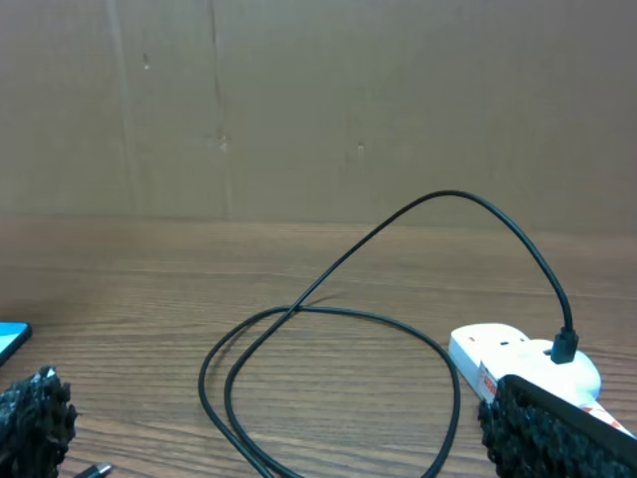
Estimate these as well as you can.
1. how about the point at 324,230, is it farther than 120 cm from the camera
No.
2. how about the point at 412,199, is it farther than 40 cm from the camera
Yes.
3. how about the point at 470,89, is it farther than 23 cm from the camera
Yes.
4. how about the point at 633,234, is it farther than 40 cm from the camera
Yes.
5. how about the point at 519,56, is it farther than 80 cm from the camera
No.
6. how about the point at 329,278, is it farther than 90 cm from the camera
No.
